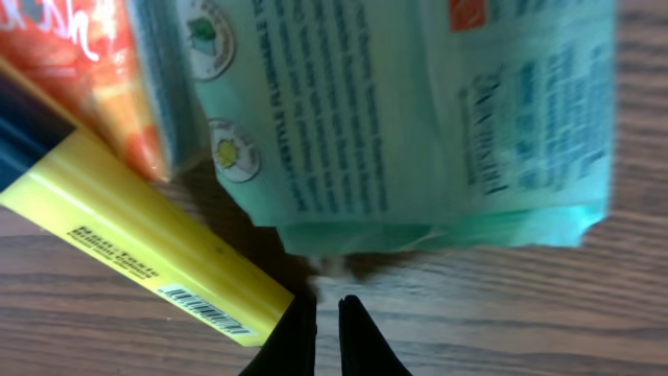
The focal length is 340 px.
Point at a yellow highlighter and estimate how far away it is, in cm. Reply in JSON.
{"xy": [70, 188], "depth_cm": 6.6}
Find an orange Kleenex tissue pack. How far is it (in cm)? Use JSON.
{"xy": [77, 42], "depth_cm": 6.2}
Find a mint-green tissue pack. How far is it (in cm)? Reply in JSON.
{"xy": [411, 114], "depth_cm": 5.9}
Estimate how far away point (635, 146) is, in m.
0.08
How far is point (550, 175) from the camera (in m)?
0.06
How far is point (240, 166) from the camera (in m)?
0.07
